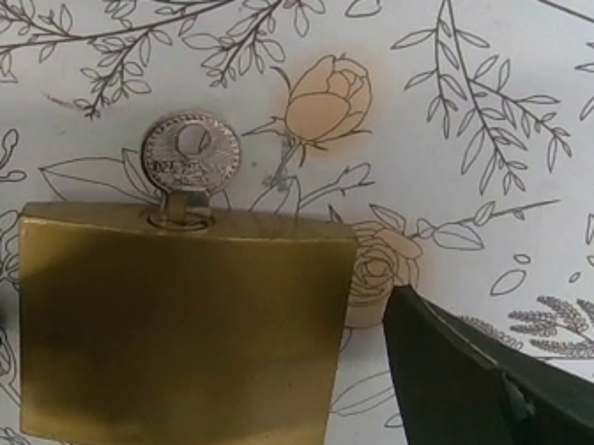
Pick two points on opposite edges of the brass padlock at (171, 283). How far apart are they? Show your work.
Physical span ≈ 6.5 cm
Edges: (20, 283), (349, 283)
Span in the image = 349 - 20 = 329 px
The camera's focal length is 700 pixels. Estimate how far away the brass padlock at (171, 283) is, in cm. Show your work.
Depth = focal length × physical span / span in the image = 700 × 6.5 / 329 = 13.8 cm
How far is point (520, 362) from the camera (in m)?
0.103
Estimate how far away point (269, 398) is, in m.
0.146
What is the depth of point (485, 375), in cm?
9.9
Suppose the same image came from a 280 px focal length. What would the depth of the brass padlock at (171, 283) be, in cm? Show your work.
Depth = focal length × physical span / span in the image = 280 × 6.5 / 329 = 5.5 cm
